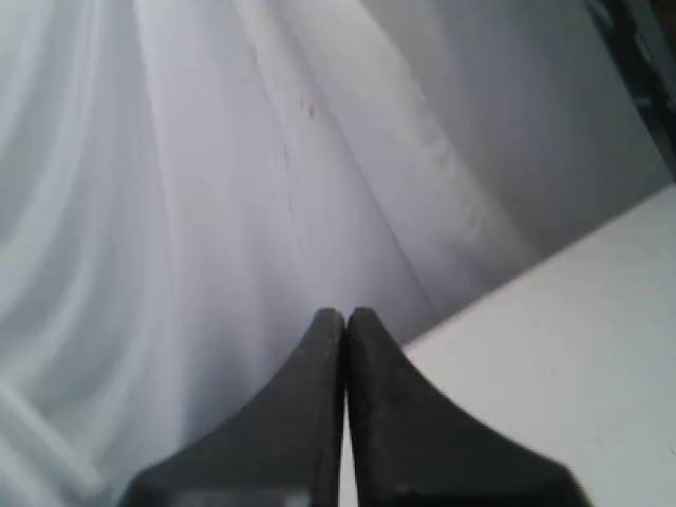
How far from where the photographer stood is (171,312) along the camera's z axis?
92.4 cm

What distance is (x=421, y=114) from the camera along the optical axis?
0.880m

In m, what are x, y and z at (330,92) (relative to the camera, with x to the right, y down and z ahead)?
(-0.013, -0.238, 0.893)

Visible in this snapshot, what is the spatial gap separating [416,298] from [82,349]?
1.988 ft

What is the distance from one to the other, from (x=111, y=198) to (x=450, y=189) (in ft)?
1.845

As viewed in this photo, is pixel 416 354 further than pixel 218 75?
No

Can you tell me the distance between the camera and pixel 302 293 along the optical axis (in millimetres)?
950

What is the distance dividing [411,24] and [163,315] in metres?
0.663

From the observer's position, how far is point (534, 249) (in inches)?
37.49

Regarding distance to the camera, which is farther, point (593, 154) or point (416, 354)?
point (593, 154)

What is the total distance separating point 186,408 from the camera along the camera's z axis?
3.206 ft

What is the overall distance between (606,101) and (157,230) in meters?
0.814

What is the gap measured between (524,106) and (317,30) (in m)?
0.386

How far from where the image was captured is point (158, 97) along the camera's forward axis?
0.839 meters

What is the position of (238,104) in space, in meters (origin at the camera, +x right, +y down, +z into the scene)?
(-0.166, -0.211, 0.867)

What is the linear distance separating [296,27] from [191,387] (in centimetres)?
66.5

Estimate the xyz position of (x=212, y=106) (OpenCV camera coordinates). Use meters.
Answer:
(-0.205, -0.206, 0.858)

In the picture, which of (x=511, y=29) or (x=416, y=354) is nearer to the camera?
(x=416, y=354)

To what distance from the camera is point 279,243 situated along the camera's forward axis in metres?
0.932

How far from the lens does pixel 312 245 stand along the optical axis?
0.936 metres

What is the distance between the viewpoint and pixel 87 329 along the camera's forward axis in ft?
3.026
